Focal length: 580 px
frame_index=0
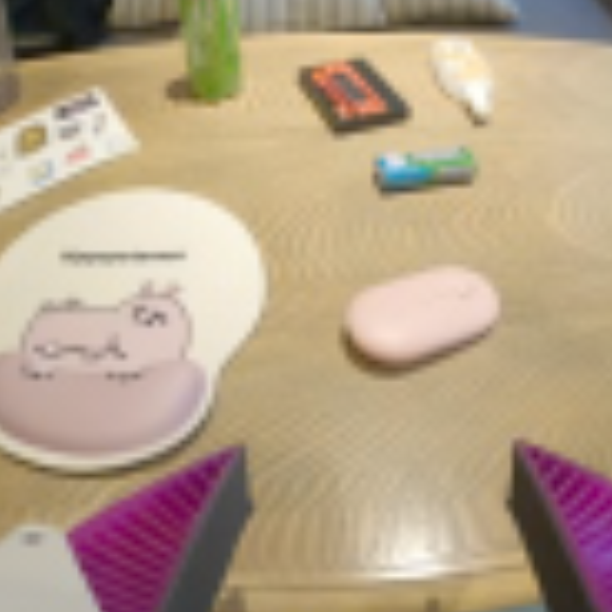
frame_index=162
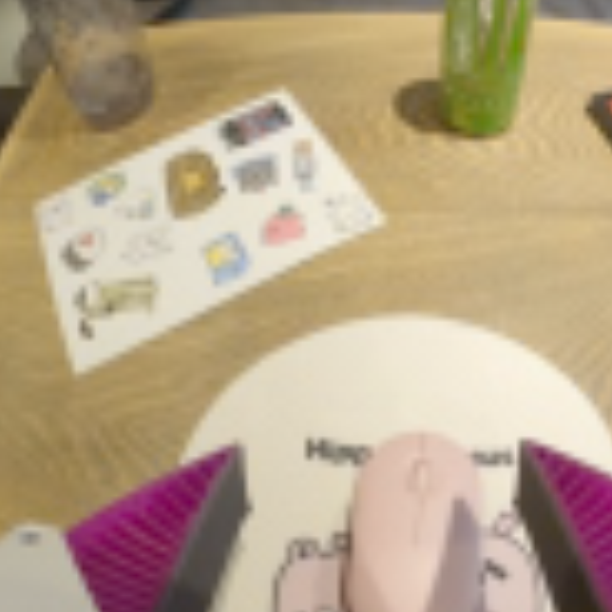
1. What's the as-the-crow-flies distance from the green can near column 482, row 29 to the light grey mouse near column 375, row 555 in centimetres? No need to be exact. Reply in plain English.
Close to 29cm.
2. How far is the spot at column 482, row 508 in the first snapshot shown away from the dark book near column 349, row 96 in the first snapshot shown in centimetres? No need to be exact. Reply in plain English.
Straight line: 40cm.
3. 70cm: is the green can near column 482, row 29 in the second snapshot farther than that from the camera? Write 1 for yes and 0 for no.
0
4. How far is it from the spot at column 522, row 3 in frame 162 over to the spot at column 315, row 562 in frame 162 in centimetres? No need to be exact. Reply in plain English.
Straight line: 32cm.
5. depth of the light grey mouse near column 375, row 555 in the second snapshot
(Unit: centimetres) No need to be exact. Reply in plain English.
24cm or so.
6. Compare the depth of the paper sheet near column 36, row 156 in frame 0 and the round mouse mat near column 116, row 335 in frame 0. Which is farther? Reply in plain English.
The paper sheet sits farther back.
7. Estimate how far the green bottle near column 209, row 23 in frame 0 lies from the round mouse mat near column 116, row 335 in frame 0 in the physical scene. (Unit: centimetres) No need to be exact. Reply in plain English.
That's roughly 31cm.
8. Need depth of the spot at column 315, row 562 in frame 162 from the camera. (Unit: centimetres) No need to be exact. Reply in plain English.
26cm, roughly.
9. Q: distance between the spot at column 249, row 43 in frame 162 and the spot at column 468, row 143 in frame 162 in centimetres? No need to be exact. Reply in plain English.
Somewhere around 22cm.
